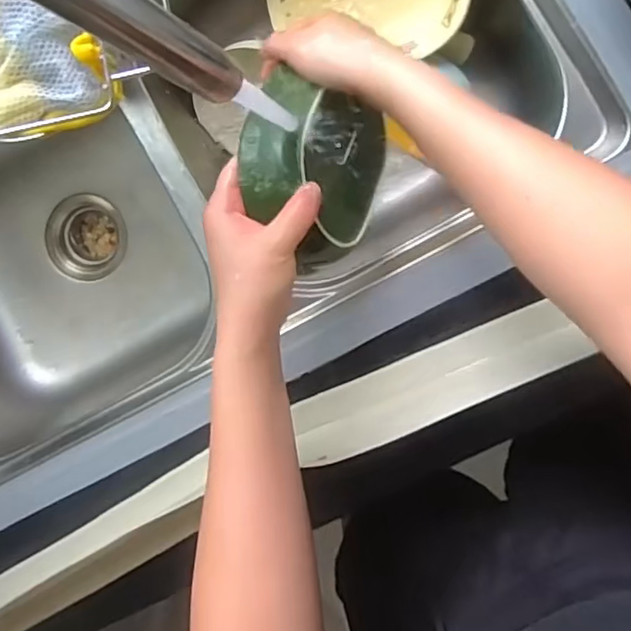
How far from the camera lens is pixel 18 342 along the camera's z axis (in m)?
0.741

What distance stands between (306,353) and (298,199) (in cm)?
19.2

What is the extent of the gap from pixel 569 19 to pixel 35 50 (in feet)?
1.312

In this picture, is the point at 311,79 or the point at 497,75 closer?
the point at 311,79

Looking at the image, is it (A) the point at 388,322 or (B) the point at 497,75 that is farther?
(B) the point at 497,75

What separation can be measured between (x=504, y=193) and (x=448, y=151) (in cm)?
4.1

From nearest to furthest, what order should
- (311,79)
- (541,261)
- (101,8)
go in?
(101,8)
(541,261)
(311,79)

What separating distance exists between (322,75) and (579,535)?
0.338 metres

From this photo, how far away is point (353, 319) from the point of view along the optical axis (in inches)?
20.83

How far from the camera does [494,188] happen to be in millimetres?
351

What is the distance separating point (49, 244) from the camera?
2.395 feet

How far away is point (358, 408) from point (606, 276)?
242mm

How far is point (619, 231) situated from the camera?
315mm

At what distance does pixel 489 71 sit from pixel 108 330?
528mm

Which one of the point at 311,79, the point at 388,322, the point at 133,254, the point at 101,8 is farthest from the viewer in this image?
the point at 133,254

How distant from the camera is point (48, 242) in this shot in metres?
0.730

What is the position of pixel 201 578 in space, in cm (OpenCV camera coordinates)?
(-7.1, 15.1, 39.5)

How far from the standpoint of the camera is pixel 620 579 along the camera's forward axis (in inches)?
16.00

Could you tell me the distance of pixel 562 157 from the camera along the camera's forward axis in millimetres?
330

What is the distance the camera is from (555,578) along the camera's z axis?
0.421 metres

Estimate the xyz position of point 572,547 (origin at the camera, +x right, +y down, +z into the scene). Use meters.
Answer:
(0.157, 0.136, 0.433)

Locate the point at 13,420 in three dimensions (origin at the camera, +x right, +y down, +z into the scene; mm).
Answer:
(-323, 106, 640)
